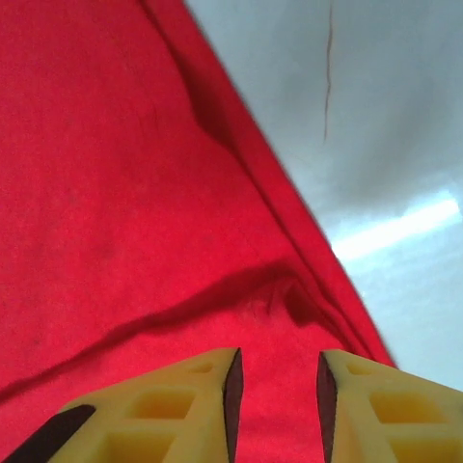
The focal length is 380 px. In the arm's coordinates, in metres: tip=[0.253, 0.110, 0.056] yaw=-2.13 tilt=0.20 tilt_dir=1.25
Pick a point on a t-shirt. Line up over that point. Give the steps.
T-shirt: at (94, 193)
Going straight down, the gripper lands at: (304, 269)
Gap right in the picture ≈ -0.073 m
Gap up in the picture ≈ 0.023 m
Picture right, in the arm's axes = (cos(yaw), sin(yaw)) = (cos(-2.13), sin(-2.13)) = (-0.531, -0.848)
Picture up, in the arm's axes = (-sin(yaw), cos(yaw)) = (0.848, -0.531)
Move = gap right × picture right + gap up × picture up = -0.073 × (-0.531, -0.848) + 0.023 × (0.848, -0.531) = (0.058, 0.050) m
Goal = tip + move = (0.253, 0.110) + (0.058, 0.050) = (0.311, 0.160) m
Distance to move = √(0.058² + 0.050²) = 0.077 m
Already lined up (within 0.02 m)? 0.077 ≥ 0.02, so no
